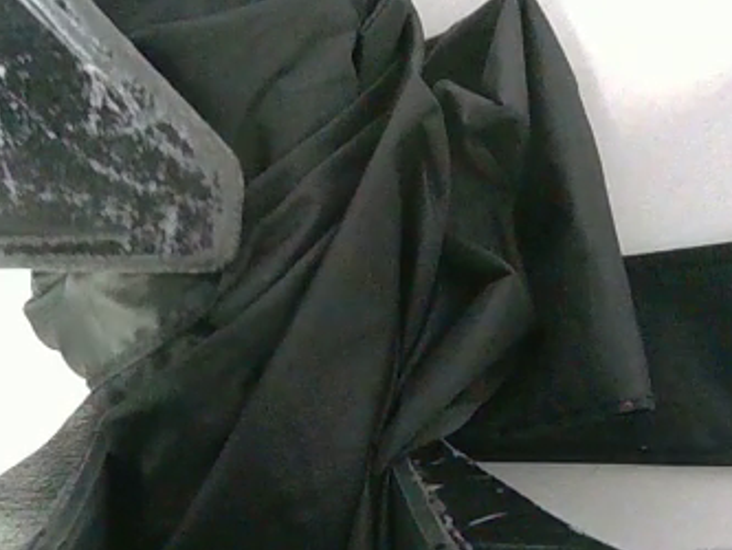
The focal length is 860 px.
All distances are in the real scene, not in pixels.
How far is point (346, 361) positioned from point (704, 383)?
5.2 centimetres

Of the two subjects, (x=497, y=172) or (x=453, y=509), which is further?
(x=497, y=172)

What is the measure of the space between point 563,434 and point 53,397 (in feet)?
0.431

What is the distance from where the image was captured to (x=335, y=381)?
0.106 m

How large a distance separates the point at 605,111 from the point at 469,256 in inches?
1.25

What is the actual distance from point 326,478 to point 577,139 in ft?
0.202

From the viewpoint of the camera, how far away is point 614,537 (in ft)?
0.436

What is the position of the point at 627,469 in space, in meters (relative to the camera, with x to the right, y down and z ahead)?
(0.039, 0.029, 0.133)

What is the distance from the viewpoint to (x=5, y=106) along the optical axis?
8.4 centimetres

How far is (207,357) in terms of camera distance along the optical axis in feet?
0.348

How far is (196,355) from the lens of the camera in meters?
0.106

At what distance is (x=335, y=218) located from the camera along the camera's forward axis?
4.35 inches

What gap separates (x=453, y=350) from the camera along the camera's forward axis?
0.387ft

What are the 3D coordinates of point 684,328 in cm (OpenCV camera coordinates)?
(4.4, 0.8, 12.6)

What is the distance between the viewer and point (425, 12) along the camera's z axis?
0.151 meters

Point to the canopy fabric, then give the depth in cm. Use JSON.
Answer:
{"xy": [273, 159], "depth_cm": 11.3}
